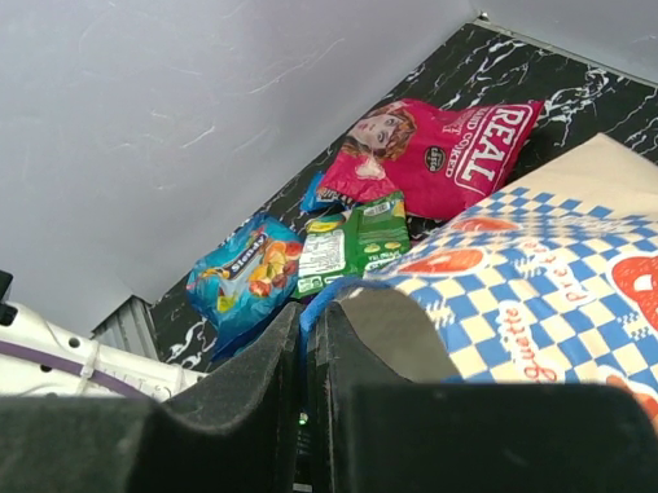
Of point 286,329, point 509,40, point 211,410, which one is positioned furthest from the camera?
point 509,40

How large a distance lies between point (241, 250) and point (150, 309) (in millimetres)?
210

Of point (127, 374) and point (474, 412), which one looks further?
point (127, 374)

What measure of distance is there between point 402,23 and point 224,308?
0.52 m

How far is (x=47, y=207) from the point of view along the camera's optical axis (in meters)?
0.70

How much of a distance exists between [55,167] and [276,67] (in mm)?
333

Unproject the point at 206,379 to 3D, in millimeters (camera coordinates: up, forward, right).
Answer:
(-24, 90, -22)

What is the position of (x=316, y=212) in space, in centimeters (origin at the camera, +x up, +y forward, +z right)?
(4.9, 75.0, -1.8)

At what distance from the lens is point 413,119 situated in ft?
2.17

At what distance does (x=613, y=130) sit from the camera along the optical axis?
1.910ft

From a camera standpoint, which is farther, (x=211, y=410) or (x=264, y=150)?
(x=264, y=150)

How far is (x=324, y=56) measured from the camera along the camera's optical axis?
0.77 m

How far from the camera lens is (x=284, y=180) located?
2.725ft

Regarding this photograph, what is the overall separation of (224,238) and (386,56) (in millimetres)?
399

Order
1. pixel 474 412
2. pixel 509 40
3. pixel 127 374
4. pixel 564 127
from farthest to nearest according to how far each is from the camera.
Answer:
pixel 509 40 → pixel 564 127 → pixel 127 374 → pixel 474 412

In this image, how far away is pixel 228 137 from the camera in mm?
770

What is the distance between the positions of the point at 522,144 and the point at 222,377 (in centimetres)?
57.2

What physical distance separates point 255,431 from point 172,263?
2.677 ft

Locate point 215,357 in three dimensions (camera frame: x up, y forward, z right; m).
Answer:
(-0.149, 0.682, -0.152)

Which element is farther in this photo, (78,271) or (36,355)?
(78,271)

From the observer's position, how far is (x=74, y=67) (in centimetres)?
62.7

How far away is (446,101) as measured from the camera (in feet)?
2.44

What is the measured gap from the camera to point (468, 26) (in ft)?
2.68
